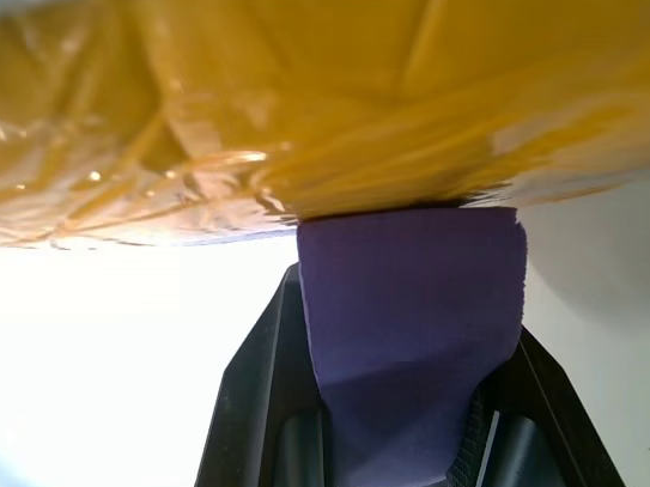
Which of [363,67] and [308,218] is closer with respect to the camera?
[363,67]

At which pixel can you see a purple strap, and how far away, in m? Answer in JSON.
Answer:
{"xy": [411, 300], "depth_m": 0.061}

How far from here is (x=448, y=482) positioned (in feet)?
0.240

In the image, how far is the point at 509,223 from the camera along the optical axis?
6.1 centimetres

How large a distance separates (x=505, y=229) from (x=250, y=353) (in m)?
0.038

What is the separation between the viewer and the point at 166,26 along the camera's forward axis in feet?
0.087

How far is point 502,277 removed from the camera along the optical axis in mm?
62

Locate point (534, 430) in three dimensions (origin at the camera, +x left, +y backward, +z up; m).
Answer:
(-0.027, -0.060, -0.024)

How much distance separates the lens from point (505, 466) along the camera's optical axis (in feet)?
0.209

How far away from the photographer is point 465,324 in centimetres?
6.3

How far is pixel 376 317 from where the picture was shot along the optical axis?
61mm

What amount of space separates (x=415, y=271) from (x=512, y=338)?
0.018 metres

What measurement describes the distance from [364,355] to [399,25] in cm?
4.5

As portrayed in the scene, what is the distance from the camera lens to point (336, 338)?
0.202ft

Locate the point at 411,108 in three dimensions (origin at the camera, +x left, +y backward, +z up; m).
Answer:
(-0.007, -0.037, 0.011)

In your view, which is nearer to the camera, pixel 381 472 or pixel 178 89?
pixel 178 89
